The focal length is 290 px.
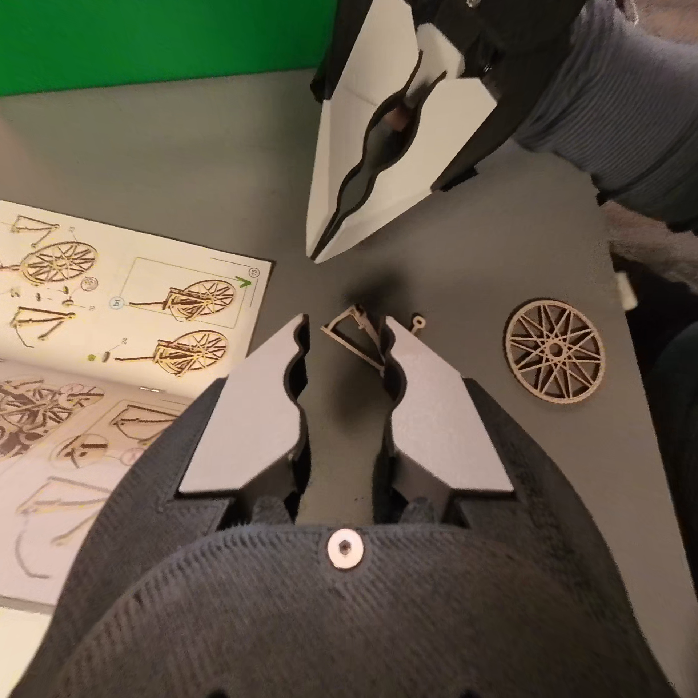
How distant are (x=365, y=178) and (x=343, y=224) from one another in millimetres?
86

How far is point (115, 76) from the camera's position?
18.7 cm

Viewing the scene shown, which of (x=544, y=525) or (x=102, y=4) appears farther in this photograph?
(x=102, y=4)

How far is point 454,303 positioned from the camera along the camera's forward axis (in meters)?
0.188

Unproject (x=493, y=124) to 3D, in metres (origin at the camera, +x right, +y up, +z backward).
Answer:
(0.062, 0.097, -0.126)

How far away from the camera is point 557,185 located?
21.6cm

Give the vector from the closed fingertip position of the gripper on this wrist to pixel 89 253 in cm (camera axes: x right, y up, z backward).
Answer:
(-14.9, 4.0, -1.6)

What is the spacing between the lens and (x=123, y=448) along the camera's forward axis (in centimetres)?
12.6

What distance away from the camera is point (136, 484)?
0.209 feet

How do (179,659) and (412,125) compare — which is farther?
(412,125)

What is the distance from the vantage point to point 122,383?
0.156 metres

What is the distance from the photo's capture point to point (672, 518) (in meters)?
0.172

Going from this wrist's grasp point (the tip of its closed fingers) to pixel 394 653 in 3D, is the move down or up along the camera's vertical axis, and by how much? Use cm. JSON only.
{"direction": "down", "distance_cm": 5.6}

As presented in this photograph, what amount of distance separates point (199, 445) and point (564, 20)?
0.195 m

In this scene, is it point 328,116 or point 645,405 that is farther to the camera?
point 645,405

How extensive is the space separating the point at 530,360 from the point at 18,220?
1.032 feet

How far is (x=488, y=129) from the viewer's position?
12.7 centimetres

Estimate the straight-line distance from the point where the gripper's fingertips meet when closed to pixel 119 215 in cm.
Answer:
15.4

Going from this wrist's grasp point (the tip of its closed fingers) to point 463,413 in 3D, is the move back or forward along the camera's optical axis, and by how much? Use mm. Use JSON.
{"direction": "back", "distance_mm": 70}

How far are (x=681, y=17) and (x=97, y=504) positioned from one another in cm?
267.6

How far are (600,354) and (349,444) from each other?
0.170 meters

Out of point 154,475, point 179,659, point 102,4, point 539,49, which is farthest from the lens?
point 102,4

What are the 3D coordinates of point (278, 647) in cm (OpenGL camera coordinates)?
(-1.0, -4.1, -4.0)

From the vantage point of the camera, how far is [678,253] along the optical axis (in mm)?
1076

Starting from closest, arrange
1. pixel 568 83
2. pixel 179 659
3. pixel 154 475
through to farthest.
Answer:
pixel 179 659 < pixel 154 475 < pixel 568 83

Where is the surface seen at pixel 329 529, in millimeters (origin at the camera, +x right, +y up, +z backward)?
(-4, -33, -53)

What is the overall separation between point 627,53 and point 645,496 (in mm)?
268
